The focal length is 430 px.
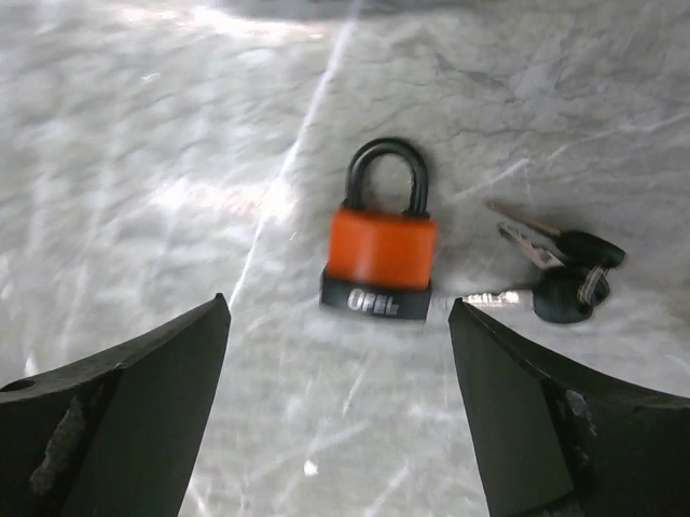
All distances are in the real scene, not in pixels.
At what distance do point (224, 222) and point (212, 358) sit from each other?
79 mm

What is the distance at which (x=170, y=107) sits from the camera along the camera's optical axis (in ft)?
0.578

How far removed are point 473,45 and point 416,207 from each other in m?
0.062

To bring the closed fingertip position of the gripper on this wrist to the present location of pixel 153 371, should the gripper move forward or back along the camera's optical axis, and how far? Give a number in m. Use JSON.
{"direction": "back", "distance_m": 0.056}

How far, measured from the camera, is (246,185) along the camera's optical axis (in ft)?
0.609

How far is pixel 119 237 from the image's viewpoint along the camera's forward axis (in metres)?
0.206

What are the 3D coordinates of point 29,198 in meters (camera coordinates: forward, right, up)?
(0.204, -0.157, 0.028)

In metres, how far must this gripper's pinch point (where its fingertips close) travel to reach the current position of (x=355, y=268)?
0.026

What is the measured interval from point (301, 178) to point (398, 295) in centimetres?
6.4

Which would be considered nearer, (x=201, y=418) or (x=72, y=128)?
(x=201, y=418)

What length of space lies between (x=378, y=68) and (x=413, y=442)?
19.0 cm

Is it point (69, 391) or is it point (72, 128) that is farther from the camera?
point (72, 128)

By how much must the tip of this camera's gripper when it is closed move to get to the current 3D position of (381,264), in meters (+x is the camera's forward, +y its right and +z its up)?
(0.019, 0.016, 0.015)

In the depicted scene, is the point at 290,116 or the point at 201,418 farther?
the point at 290,116

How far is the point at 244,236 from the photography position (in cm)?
19.6

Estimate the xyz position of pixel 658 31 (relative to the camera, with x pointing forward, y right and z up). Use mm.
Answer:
(142, 103, 76)

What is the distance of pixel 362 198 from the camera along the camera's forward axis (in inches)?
6.97

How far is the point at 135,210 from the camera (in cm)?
19.9

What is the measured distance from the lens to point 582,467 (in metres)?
0.063

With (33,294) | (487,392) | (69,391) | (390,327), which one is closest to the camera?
(69,391)

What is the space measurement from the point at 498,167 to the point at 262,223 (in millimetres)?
104

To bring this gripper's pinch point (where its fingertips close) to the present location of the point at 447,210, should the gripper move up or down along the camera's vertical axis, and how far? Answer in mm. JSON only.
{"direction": "up", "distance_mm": 37}

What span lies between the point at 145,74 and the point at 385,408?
0.194 meters

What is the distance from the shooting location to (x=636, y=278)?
0.177m

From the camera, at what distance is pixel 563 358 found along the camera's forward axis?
0.090 meters

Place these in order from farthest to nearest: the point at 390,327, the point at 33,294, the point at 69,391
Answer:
the point at 33,294, the point at 390,327, the point at 69,391

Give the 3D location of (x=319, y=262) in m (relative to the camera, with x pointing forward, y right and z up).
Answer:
(0.196, -0.015, -0.003)
